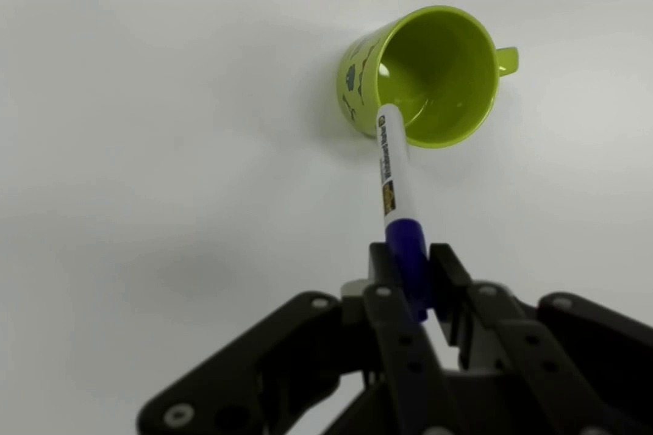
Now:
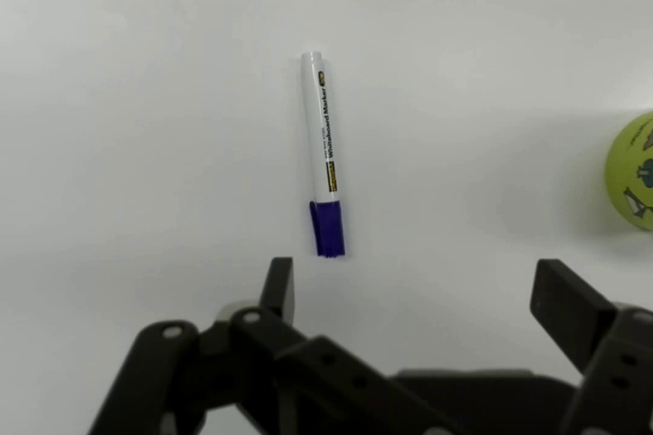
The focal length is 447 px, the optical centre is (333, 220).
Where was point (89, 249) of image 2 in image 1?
out of view
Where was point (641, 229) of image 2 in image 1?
[364, 135]
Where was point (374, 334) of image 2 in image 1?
[125, 215]
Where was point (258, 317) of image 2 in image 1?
on the gripper
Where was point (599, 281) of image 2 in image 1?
[329, 177]
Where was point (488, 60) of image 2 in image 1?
out of view
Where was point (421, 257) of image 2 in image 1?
[169, 144]
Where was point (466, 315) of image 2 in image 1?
[212, 201]
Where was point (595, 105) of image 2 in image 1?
[326, 19]
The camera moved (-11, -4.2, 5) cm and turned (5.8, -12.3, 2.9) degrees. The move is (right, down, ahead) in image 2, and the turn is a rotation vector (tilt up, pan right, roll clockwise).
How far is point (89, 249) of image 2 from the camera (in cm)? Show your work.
Match in image 1: out of view, so can't triangulate
Depth by eye ≈ 29.5 cm
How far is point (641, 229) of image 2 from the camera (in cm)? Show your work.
Match in image 1: (364, 135)
Lens distortion: small
Without the rotation = (364, 135) rotated by (-5.8, 12.3, -2.9) degrees = (459, 175)
Shift in x = 459 - 641 = -182 px
Pixels from centre = 459 - 333 = 126 px
Depth = (focal length * move right - pixels from centre * move ahead) / shift = (447 * (-11) - 126 * 5) / (-182) = (-4917 - 630) / (-182) = -5547 / (-182) = 30.5 cm
